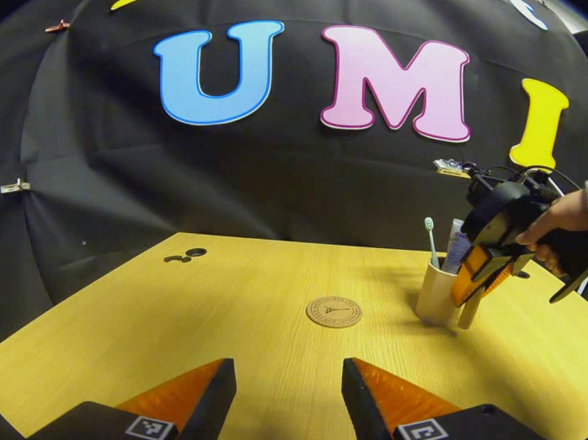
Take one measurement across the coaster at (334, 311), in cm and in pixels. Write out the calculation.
True size ~ 9.2 cm
Opposite edges: (306, 308), (361, 315)
Size in the image = sqrt((361 - 306)**2 + (315 - 308)**2) = 55 px
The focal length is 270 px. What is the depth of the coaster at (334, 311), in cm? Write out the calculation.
Distance from the camera = focal length * true size / size in the image = 270 * 9.2 / 55 = 45.2 cm
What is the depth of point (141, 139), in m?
0.591
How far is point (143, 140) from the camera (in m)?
0.593
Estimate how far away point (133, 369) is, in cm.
26.1
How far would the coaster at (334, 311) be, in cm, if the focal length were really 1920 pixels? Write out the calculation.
Distance from the camera = focal length * true size / size in the image = 1920 * 9.2 / 55 = 321.2 cm
